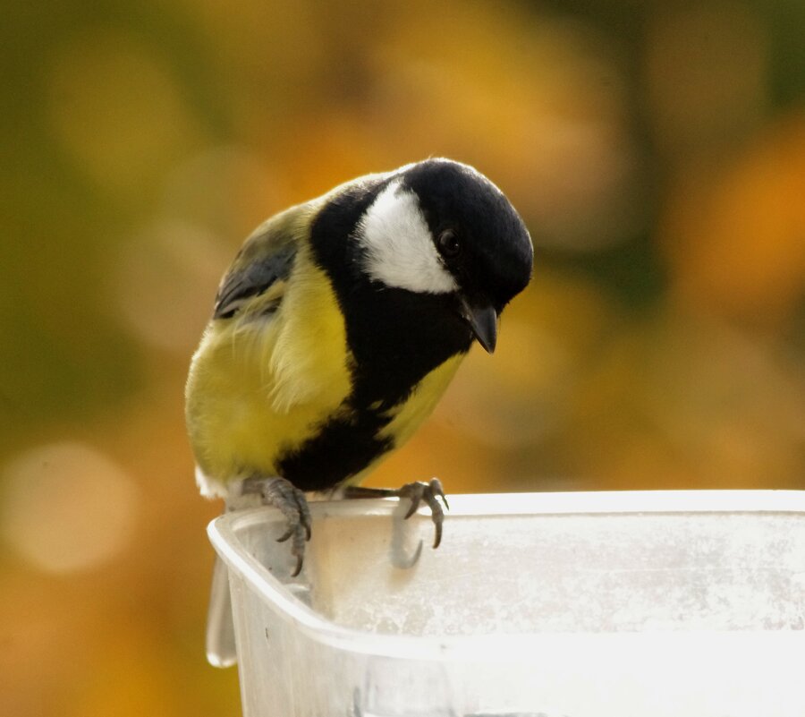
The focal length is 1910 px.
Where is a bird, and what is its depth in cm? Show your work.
Location: (350, 337)
Edge pixels: (214, 494), (482, 175)
Apparent size = √((482 - 214)² + (494 - 175)²) = 417 px
Physical size ≈ 7.1 cm
Depth = focal length × physical size / apparent size = 1910 × 7.1 / 417 = 32.5 cm
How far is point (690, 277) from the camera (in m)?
0.37
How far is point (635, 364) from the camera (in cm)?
36.7
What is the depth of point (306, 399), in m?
0.32
